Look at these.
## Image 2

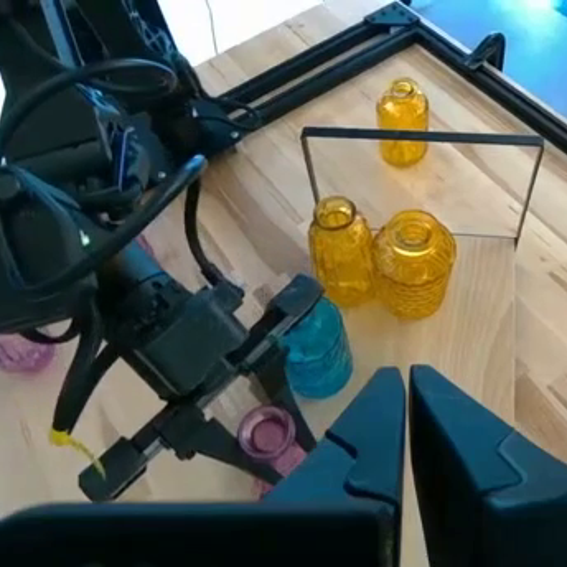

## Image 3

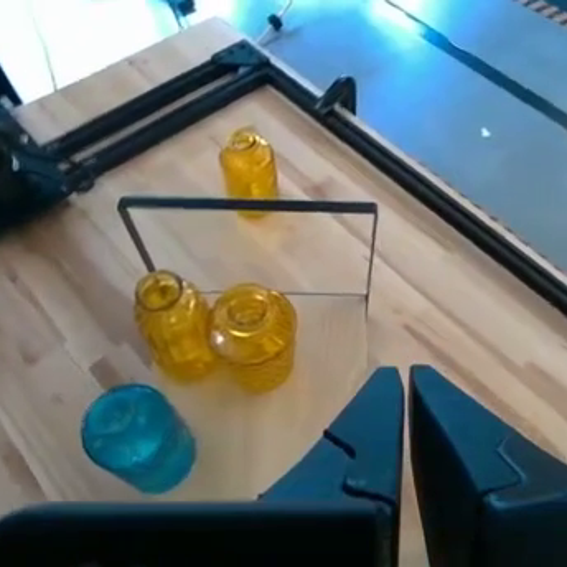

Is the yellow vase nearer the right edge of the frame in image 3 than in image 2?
no
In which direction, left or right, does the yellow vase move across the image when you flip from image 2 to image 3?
left
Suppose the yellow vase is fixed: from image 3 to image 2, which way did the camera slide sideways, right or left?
left
